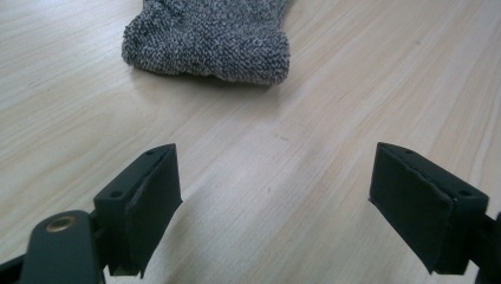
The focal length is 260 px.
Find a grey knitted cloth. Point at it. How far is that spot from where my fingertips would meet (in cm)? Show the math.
Where the fingertips would meet: at (272, 159), depth ≈ 11.4 cm
Grey knitted cloth: at (206, 38), depth ≈ 13.0 cm
Ahead = object depth - fingertip depth = 13.0 - 11.4 = 1.6 cm
Right of the fingertips ≈ -3.2 cm
Down from the fingertips ≈ -6.0 cm
Straight-line distance = sqrt(ahead^2 + right^2 + down^2) = sqrt(1.6^2 + (-3.2)^2 + (-6.0)^2) = 7.0 cm
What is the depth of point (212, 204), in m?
0.121
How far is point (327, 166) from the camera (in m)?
0.136
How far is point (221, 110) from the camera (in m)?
0.149
